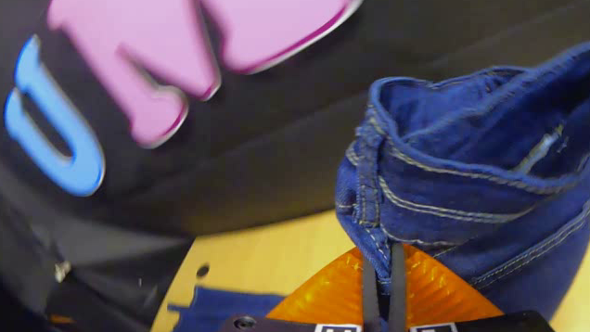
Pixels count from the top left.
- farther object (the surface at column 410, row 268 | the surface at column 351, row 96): the surface at column 351, row 96
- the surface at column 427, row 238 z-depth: 12 cm
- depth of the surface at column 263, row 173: 52 cm
